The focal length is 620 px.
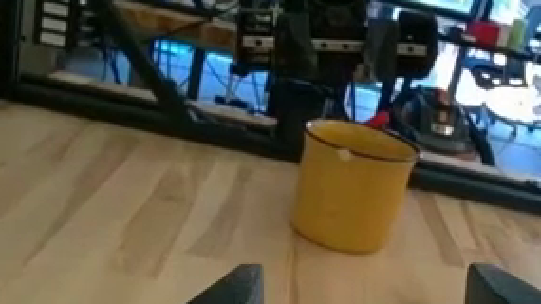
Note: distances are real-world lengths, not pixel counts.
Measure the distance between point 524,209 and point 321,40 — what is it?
378 mm

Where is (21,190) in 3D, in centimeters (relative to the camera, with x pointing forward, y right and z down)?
(54.4, -21.1, 3.4)

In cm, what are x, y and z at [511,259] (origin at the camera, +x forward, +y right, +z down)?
(60.7, 24.5, 10.9)

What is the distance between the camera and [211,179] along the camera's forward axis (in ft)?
2.157

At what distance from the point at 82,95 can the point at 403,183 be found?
17.16 inches

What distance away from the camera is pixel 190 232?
52.8cm

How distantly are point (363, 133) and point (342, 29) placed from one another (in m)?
0.099

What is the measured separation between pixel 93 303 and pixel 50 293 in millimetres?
28

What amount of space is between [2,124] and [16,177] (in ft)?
0.491

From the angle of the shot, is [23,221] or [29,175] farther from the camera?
[29,175]

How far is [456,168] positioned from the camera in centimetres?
82.3

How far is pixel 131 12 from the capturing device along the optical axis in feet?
5.977

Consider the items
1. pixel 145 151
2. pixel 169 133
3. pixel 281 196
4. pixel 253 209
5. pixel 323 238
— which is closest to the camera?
pixel 323 238

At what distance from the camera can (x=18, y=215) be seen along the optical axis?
0.500 metres

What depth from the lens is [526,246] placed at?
0.651 metres

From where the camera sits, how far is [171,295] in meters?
0.431

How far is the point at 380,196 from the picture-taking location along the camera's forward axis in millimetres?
530

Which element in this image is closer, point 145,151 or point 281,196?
point 281,196

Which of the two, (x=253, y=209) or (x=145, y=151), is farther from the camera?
(x=145, y=151)

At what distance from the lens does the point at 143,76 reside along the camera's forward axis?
29.62 inches

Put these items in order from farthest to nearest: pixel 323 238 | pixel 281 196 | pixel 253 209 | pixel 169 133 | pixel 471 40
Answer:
1. pixel 471 40
2. pixel 169 133
3. pixel 281 196
4. pixel 253 209
5. pixel 323 238

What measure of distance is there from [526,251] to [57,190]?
47.3 cm

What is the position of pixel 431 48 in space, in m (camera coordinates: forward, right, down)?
(0.558, 0.147, -0.093)
